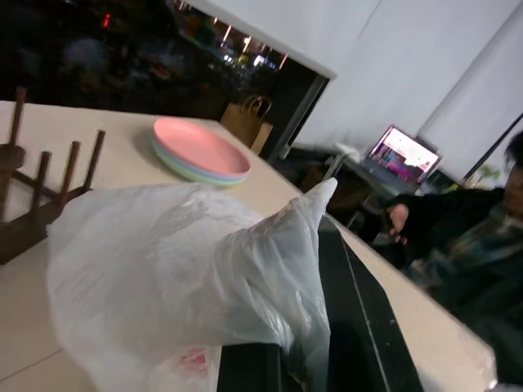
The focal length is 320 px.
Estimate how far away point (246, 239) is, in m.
0.07
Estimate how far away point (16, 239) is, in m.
0.28
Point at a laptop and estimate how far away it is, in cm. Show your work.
Pixel: (398, 159)
Opposite edges: (375, 144), (427, 177)
Size in pixels = sqrt((427 - 375)^2 + (177 - 144)^2) = 62 px
True size: about 31.6 cm
Depth = focal length * true size / size in pixels = 320 * 31.6 / 62 = 163.1 cm
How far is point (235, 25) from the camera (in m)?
0.85
